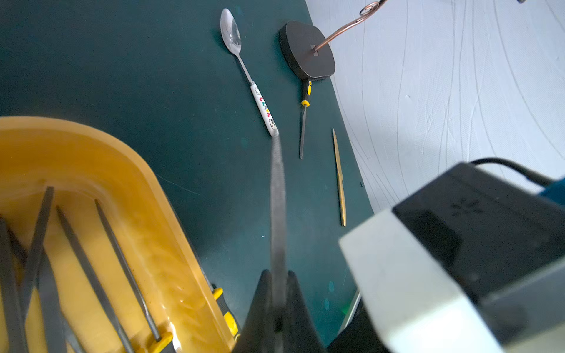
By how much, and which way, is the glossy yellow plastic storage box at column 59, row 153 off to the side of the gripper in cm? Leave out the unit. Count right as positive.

-12.9

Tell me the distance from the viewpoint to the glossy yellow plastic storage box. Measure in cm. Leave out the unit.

11.5

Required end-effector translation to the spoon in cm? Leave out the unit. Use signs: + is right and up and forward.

[-7.4, +13.4, +27.7]

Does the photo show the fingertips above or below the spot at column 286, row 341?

above

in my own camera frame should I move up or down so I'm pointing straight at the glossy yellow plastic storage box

up

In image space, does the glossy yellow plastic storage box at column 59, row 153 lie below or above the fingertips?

above

